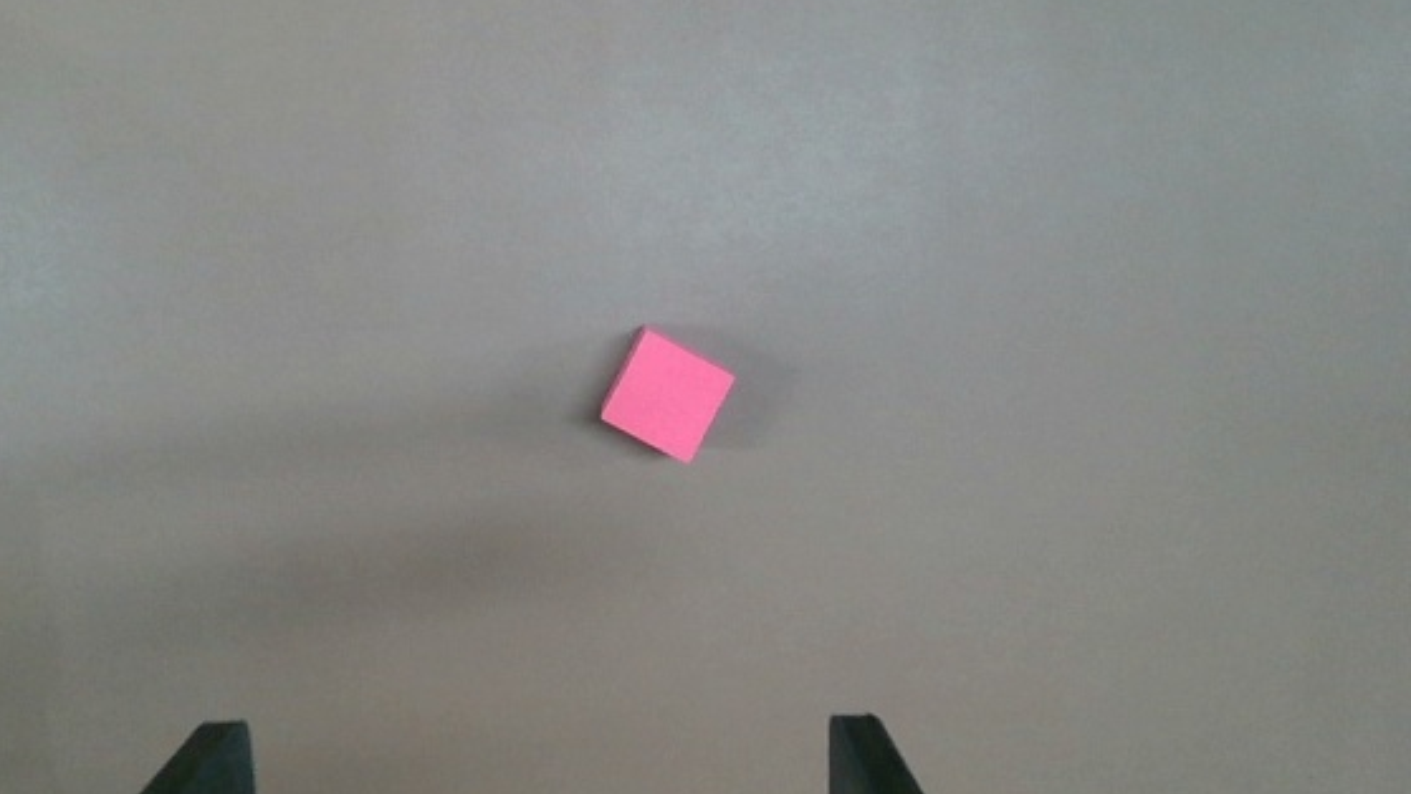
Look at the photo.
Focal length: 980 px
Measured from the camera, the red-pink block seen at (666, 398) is 23 inches away.
